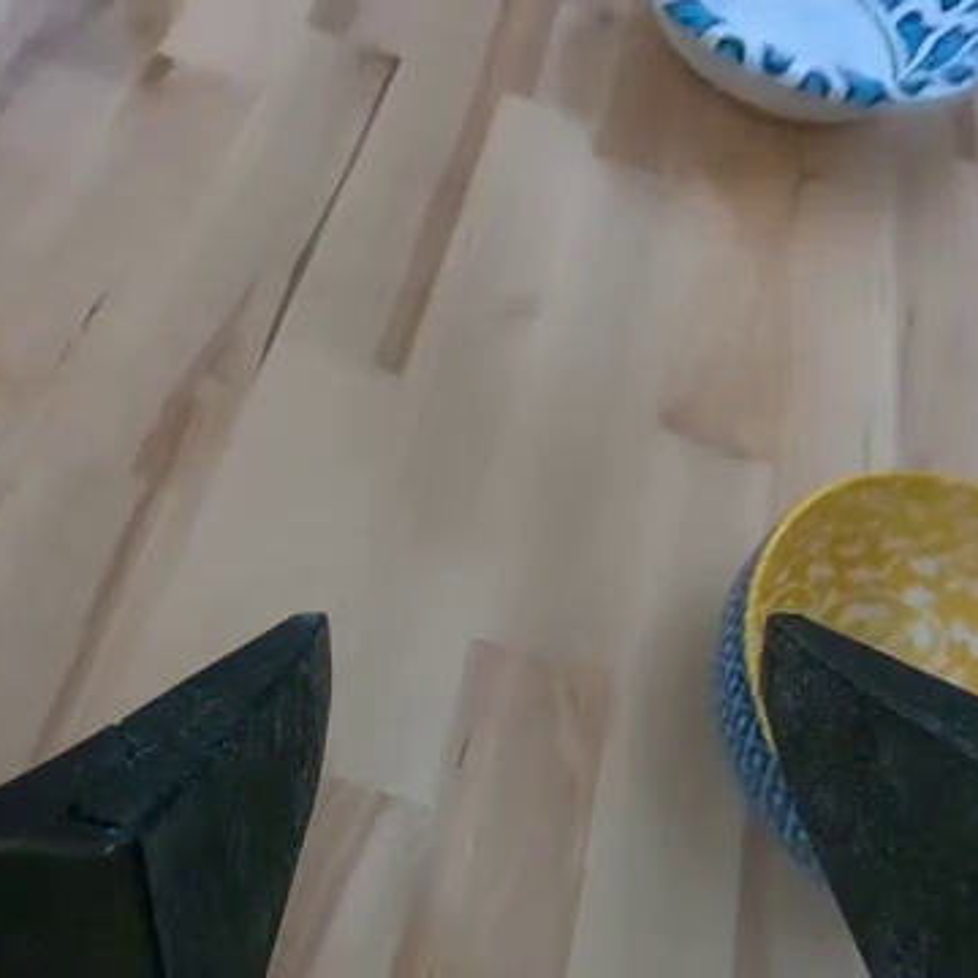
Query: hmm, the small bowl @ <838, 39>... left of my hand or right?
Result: Right
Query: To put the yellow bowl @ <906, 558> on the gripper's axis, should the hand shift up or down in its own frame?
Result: Down
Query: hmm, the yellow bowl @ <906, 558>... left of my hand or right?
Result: Right
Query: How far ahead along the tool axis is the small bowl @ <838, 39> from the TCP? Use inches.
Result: 14.9 inches
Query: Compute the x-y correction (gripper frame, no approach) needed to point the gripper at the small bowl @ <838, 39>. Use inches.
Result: Right by 6.6 inches, then up by 4.7 inches
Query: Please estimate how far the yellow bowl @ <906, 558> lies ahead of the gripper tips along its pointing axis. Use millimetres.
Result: 144 millimetres
